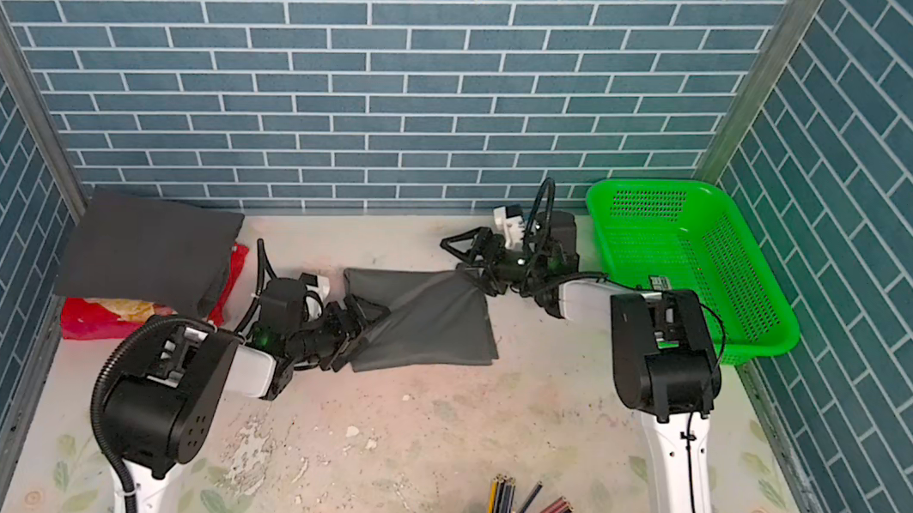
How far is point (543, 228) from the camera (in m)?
0.945
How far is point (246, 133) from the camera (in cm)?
112.8
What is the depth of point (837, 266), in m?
0.887
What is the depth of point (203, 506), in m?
0.876
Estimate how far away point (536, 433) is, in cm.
95.0
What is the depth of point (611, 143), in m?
1.153
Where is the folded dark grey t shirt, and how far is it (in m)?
(130, 245), 1.006 m
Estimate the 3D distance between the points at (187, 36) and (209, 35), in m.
0.035
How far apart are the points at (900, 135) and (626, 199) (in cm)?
43.6
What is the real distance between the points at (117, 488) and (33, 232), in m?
0.659
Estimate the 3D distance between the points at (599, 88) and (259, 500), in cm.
84.8
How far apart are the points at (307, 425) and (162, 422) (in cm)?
41.6
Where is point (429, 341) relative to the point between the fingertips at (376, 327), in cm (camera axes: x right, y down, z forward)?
8.7, 2.5, 1.5
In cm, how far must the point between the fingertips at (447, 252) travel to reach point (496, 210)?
11.1
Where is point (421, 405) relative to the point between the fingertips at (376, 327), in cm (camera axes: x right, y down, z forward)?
6.8, 11.8, -3.4
